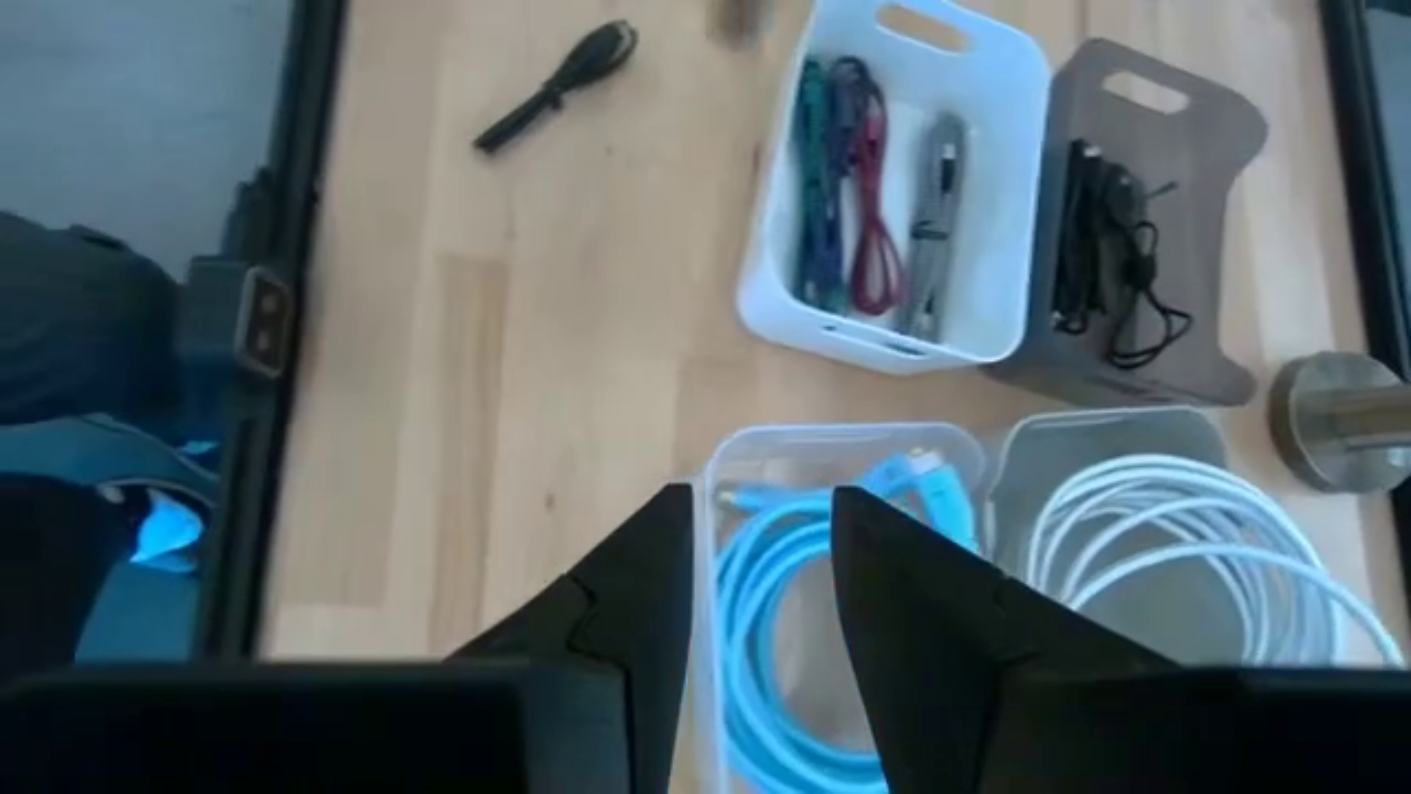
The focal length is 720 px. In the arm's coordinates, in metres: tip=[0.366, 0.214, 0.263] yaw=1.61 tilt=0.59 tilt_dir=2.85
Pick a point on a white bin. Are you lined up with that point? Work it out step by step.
White bin: at (982, 84)
Spot straight below the gripper: (609, 532)
Offset right in the picture ≈ 0.208 m
Offset up in the picture ≈ 0.260 m
Picture right, in the arm's axes = (cos(yaw), sin(yaw)) = (cos(1.61), sin(1.61)) = (-0.039, 0.999)
Picture up, in the arm's axes = (-sin(yaw), cos(yaw)) = (-0.999, -0.039)
Move = offset right × picture right + offset up × picture up = 0.208 × (-0.039, 0.999) + 0.260 × (-0.999, -0.039) = (-0.268, 0.198) m
Goal = tip + move = (0.366, 0.214) + (-0.268, 0.198) = (0.098, 0.412) m
Length of the move = √((-0.268)² + 0.198²) = 0.333 m
Lined up (within 0.02 m)? 0.333 ≥ 0.02, so no
